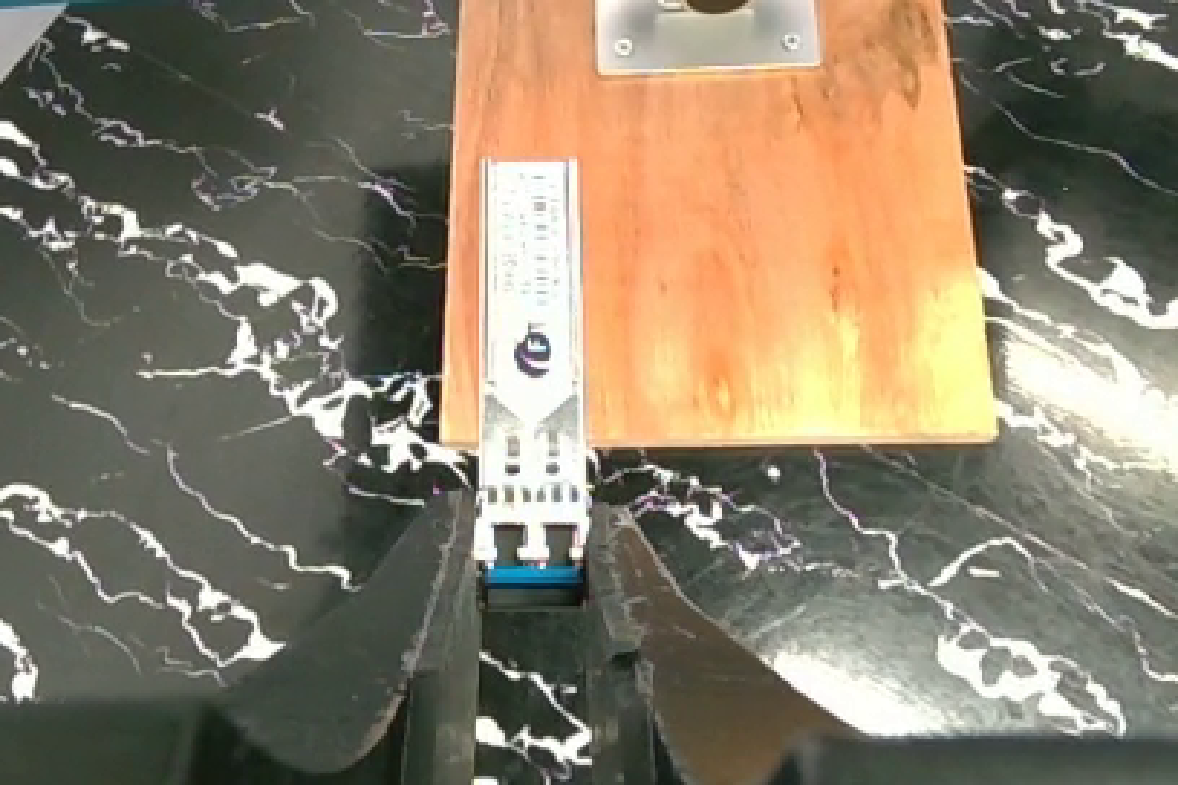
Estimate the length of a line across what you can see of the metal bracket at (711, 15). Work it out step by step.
True size ≈ 9.9 cm
Edge pixels: (597, 21), (816, 11)
Size in pixels = √((816 − 597)² + (21 − 11)²) = 219 px
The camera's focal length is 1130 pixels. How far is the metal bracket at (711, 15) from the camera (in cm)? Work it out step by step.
Distance = focal length × true size ÷ size in pixels = 1130 × 9.9 ÷ 219 = 51.1 cm
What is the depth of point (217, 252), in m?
0.506
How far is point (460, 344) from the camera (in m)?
0.469
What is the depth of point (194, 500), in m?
0.468
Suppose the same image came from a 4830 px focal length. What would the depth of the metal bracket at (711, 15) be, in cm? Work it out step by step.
Distance = focal length × true size ÷ size in pixels = 4830 × 9.9 ÷ 219 = 218.3 cm
